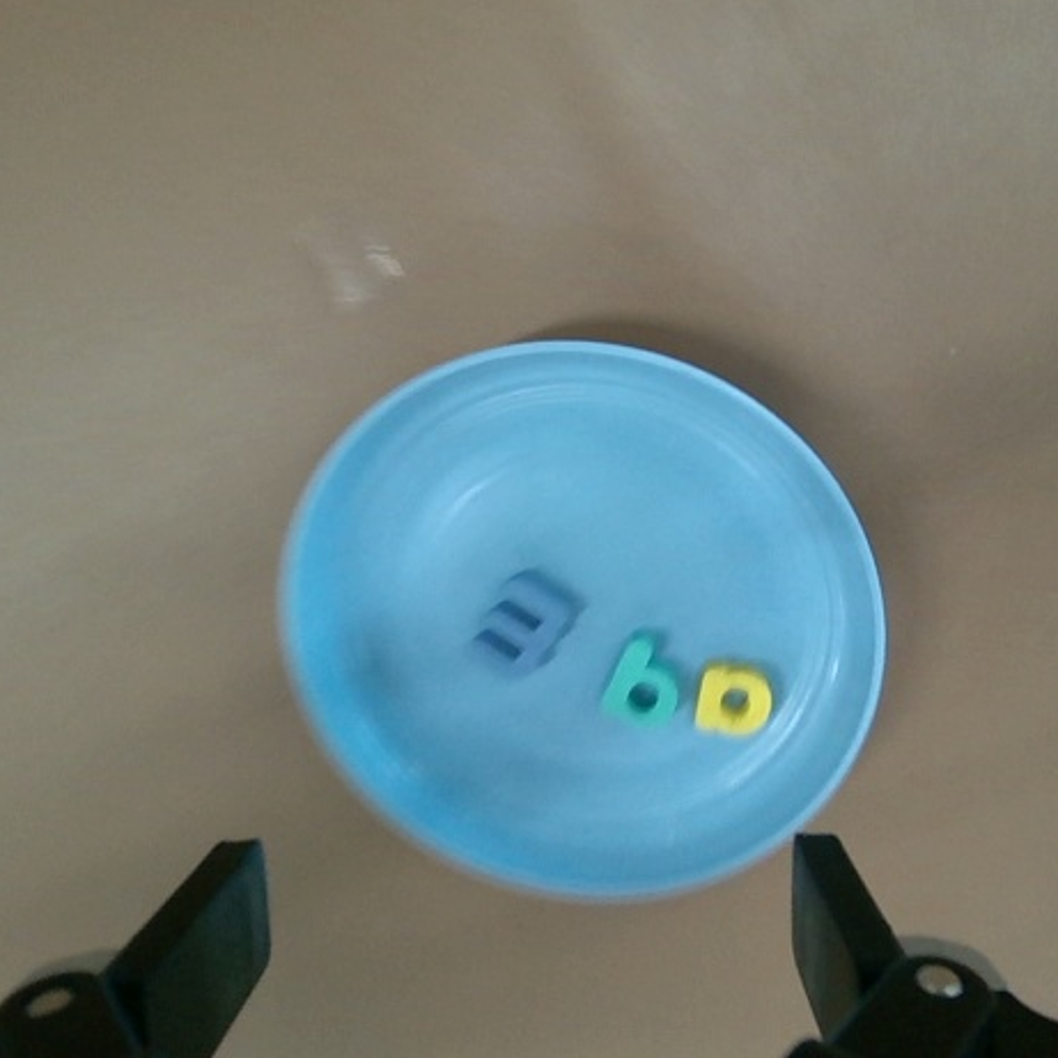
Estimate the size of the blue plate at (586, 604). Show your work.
Physical size ~ 19.7 cm
Opposite edges: (311, 482), (855, 754)
Apparent size = sqrt((855 - 311)**2 + (754 - 482)**2) = 608 px
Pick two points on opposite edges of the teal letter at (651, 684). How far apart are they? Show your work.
Physical size ~ 2.4 cm
Opposite edges: (615, 668), (677, 697)
Apparent size = sqrt((677 - 615)**2 + (697 - 668)**2) = 68 px
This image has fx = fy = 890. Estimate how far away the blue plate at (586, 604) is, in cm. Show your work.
Depth = focal length * physical size / apparent size = 890 * 19.7 / 608 = 28.8 cm
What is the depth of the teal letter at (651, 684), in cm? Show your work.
Depth = focal length * physical size / apparent size = 890 * 2.4 / 68 = 31.4 cm
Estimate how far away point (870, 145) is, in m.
0.25
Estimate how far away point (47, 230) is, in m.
0.30
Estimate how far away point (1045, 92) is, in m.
0.24
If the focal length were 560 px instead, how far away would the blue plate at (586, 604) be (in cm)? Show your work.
Depth = focal length * physical size / apparent size = 560 * 19.7 / 608 = 18.1 cm
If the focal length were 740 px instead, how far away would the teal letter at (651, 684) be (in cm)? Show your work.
Depth = focal length * physical size / apparent size = 740 * 2.4 / 68 = 26.1 cm
